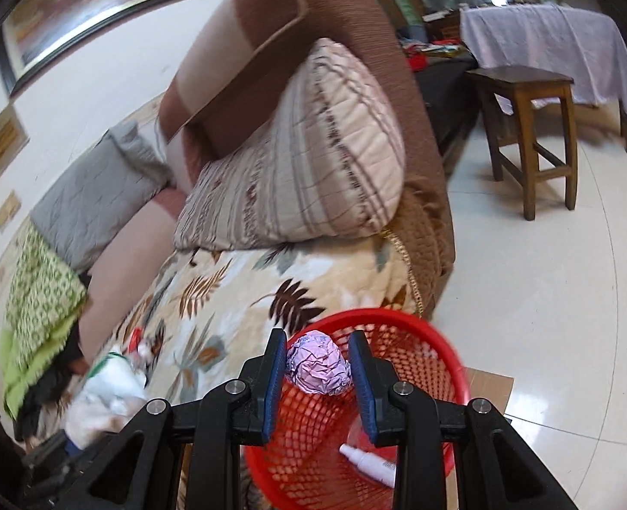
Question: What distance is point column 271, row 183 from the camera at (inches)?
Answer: 17.2

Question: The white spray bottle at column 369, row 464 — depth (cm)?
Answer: 25.3

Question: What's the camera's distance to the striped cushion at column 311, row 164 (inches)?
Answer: 13.3

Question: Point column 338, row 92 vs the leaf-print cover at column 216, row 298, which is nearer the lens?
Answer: point column 338, row 92

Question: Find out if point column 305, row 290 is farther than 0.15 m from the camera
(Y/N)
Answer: Y

